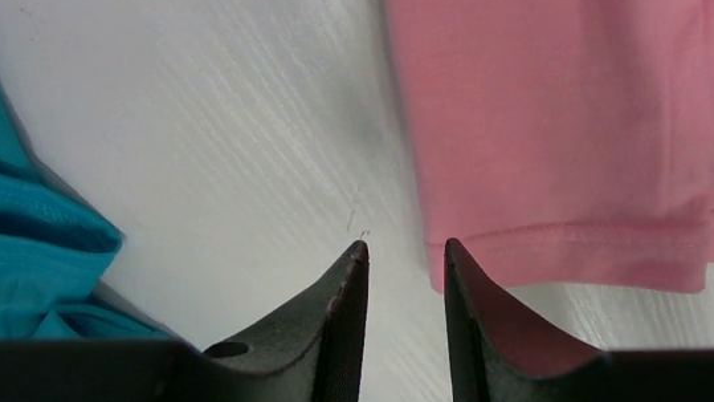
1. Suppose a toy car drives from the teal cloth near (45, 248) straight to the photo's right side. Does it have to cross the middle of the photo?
yes
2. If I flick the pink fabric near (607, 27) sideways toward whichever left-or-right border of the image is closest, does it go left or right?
right
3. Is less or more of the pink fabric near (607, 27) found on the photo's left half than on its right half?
less
